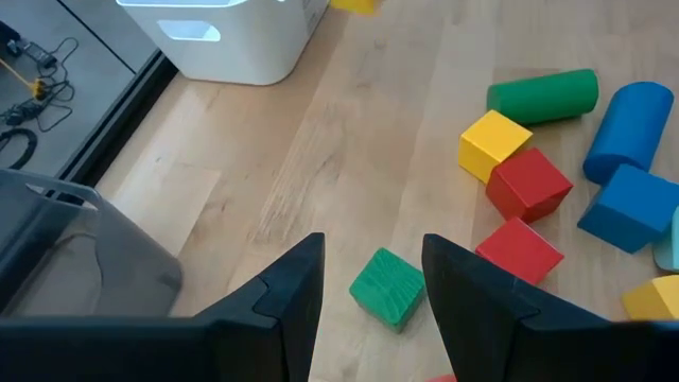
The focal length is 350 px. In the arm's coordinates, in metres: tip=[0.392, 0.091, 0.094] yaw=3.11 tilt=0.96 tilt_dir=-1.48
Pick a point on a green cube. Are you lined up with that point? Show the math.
Green cube: at (387, 287)
Where the gripper would land if it went straight down: (388, 313)
Gap right in the picture ~ 0.002 m
Gap up in the picture ~ 0.012 m
Picture right, in the arm's axes = (cos(yaw), sin(yaw)) = (cos(3.11), sin(3.11)) = (-1.000, 0.032)
Picture up, in the arm's axes = (-sin(yaw), cos(yaw)) = (-0.032, -1.000)
Move = gap right * picture right + gap up * picture up = 0.002 * (-1.000, 0.032) + 0.012 * (-0.032, -1.000) = (-0.002, -0.012) m
Goal = tip + move = (0.392, 0.091) + (-0.002, -0.012) = (0.390, 0.079) m
Length of the move = sqrt((-0.002)**2 + (-0.012)**2) = 0.012 m
Lined up (within 0.02 m)? 0.012 < 0.02, so yes
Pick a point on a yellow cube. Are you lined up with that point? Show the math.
Yellow cube: at (493, 143)
Where the gripper would land if it went straight down: (388, 313)
Gap right in the picture ~ 0.070 m
Gap up in the picture ~ 0.092 m
Picture right, in the arm's axes = (cos(yaw), sin(yaw)) = (cos(3.11), sin(3.11)) = (-1.000, 0.032)
Picture up, in the arm's axes = (-sin(yaw), cos(yaw)) = (-0.032, -1.000)
Move = gap right * picture right + gap up * picture up = 0.070 * (-1.000, 0.032) + 0.092 * (-0.032, -1.000) = (-0.073, -0.090) m
Goal = tip + move = (0.392, 0.091) + (-0.073, -0.090) = (0.319, 0.001) m
Length of the move = sqrt((-0.073)**2 + (-0.090)**2) = 0.116 m
Lined up (within 0.02 m)? 0.116 >= 0.02, so no
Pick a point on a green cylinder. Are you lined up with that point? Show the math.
Green cylinder: at (541, 96)
Where the gripper would land if it went straight down: (388, 313)
Gap right in the picture ~ 0.108 m
Gap up in the picture ~ 0.128 m
Picture right, in the arm's axes = (cos(yaw), sin(yaw)) = (cos(3.11), sin(3.11)) = (-1.000, 0.032)
Picture up, in the arm's axes = (-sin(yaw), cos(yaw)) = (-0.032, -1.000)
Move = gap right * picture right + gap up * picture up = 0.108 * (-1.000, 0.032) + 0.128 * (-0.032, -1.000) = (-0.112, -0.125) m
Goal = tip + move = (0.392, 0.091) + (-0.112, -0.125) = (0.280, -0.034) m
Length of the move = sqrt((-0.112)**2 + (-0.125)**2) = 0.168 m
Lined up (within 0.02 m)? 0.168 >= 0.02, so no
